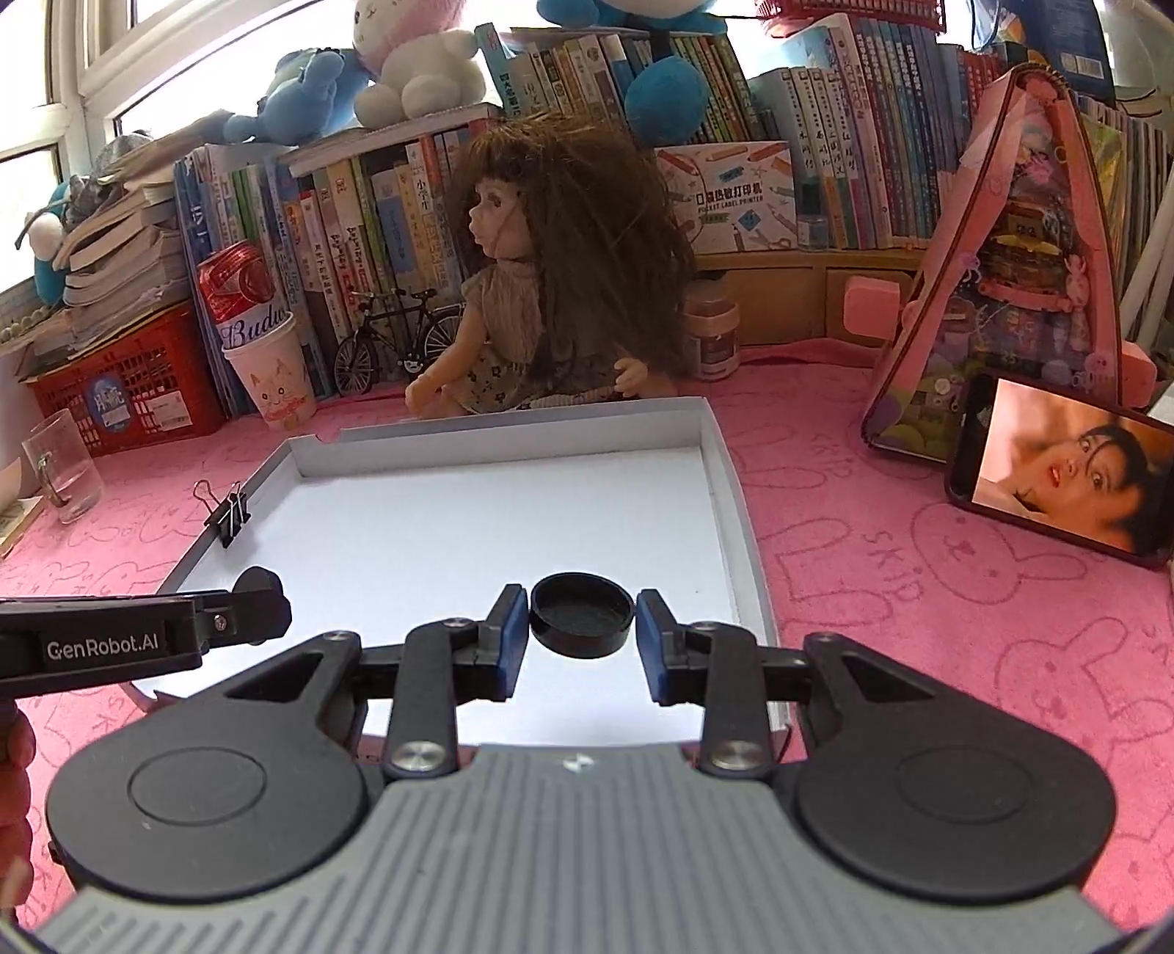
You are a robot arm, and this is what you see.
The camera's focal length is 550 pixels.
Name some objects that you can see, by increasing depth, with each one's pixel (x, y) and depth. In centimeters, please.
black binder clip: [228, 516], 29.1 cm
white rectangular tray: [379, 533], 31.0 cm
doll with brown hair: [576, 296], 35.4 cm
red beer can: [235, 284], 38.8 cm
book: [342, 146], 41.2 cm
white paper cup: [271, 368], 43.6 cm
red plastic basket: [152, 384], 48.3 cm
black toy bicycle: [420, 334], 49.7 cm

